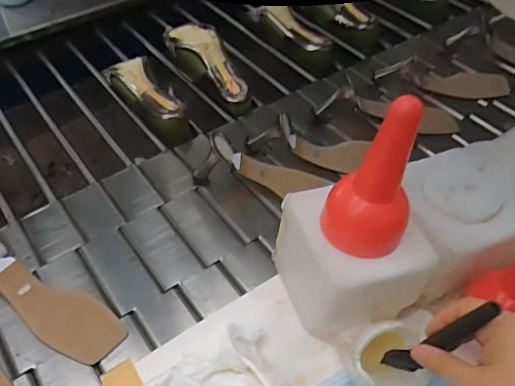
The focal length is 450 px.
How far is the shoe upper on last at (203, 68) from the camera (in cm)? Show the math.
Edges: (183, 24), (235, 116)
Real span ≈ 18.4 cm
Span in pixels = √((235 - 183)² + (116 - 24)²) = 106 px
Depth = focal length · real span / span in pixels = 450 · 18.4 / 106 = 78.1 cm
